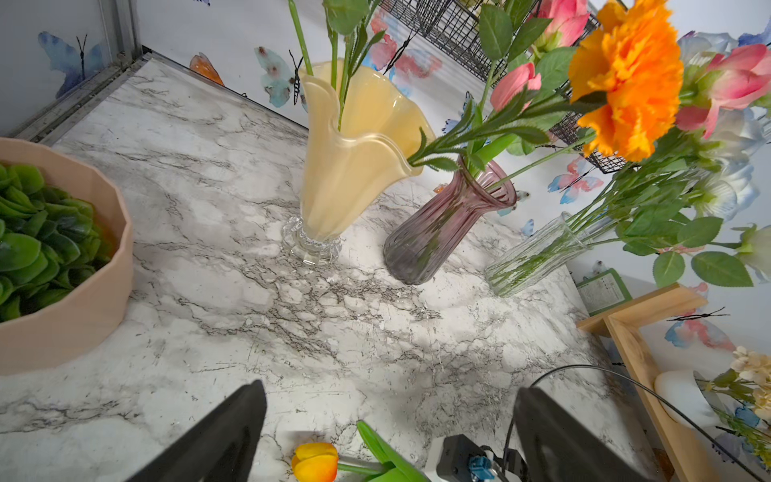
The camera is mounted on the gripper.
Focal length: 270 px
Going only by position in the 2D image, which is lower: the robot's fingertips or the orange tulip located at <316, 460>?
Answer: The orange tulip located at <316, 460>.
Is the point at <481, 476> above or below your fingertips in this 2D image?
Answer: Below.
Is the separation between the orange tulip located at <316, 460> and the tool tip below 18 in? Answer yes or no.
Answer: Yes.
